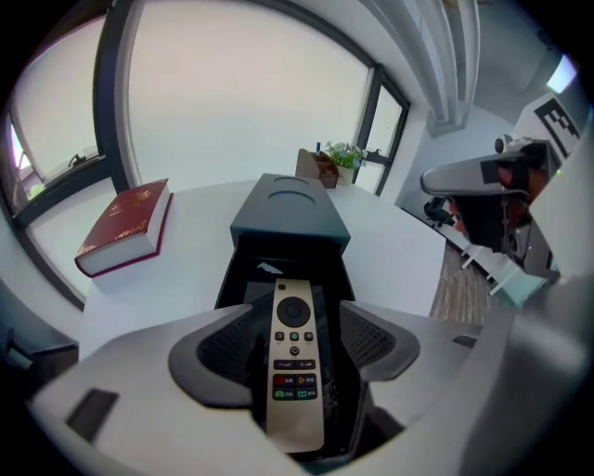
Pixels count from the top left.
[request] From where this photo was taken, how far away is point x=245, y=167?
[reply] I'd say 0.736 meters.
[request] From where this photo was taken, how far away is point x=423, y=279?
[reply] I'd say 0.218 meters.
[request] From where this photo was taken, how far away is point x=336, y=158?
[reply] I'd say 0.536 meters.
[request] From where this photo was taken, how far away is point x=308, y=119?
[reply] I'd say 0.760 meters.
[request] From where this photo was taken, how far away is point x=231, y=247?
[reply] I'd say 0.219 meters.
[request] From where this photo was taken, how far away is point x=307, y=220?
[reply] I'd say 0.185 meters.
